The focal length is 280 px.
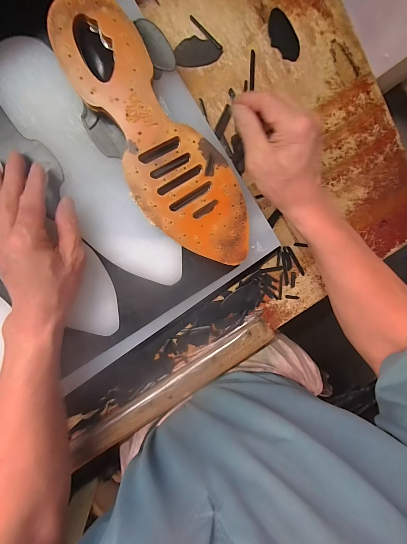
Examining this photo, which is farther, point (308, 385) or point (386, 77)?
point (386, 77)

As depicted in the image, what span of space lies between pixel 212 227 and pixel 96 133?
163 mm

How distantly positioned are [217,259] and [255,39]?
0.272m

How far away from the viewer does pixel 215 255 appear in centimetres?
31.2

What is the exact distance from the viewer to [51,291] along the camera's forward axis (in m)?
0.263

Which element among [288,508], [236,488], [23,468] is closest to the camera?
[288,508]

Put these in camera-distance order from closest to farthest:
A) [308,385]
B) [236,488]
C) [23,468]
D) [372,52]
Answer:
[236,488] → [23,468] → [308,385] → [372,52]

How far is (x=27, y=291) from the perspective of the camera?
26.0 cm

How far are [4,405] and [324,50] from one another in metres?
0.533

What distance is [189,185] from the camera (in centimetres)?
30.0

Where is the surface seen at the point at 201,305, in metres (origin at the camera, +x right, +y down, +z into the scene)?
(-0.003, 0.045, 0.375)

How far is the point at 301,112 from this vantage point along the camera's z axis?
0.815 feet

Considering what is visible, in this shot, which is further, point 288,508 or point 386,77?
point 386,77

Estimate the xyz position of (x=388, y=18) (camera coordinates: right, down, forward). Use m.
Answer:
(0.674, -0.922, 1.009)

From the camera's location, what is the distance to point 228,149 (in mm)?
349

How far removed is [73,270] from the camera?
0.917 feet

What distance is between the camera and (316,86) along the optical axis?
351mm

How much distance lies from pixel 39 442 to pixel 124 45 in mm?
396

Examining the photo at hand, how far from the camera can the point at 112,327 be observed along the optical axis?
1.092 feet

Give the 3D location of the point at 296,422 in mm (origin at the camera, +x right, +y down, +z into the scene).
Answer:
(83, 133, 246)

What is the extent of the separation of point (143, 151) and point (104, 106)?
0.056m

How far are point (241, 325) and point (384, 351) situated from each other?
16.8 cm

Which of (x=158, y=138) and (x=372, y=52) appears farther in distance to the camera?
(x=372, y=52)
